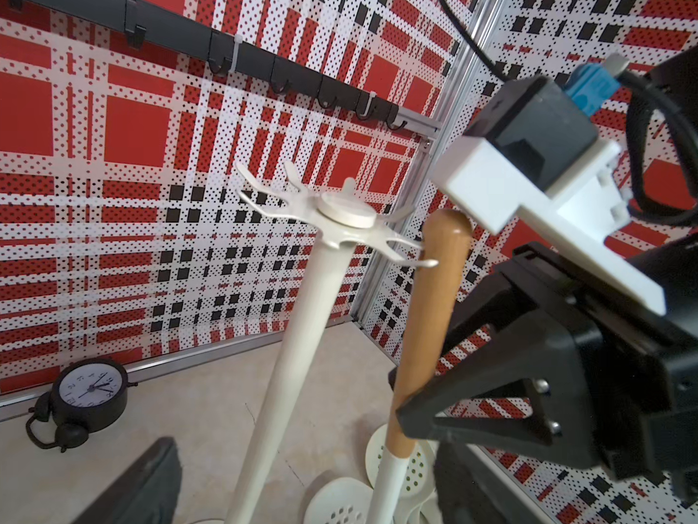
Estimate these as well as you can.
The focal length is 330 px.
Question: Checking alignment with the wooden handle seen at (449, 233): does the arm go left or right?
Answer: right

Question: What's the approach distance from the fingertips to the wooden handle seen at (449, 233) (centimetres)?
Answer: 5.9 cm

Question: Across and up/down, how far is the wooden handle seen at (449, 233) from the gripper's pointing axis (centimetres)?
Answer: 5.6 cm right, 4.0 cm up

